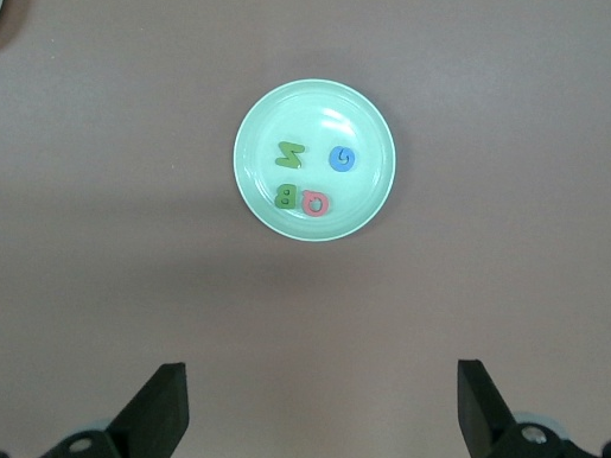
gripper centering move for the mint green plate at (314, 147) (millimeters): left: 33 / up: 80
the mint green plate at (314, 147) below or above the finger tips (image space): above
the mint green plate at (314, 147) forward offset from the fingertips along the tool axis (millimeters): 427
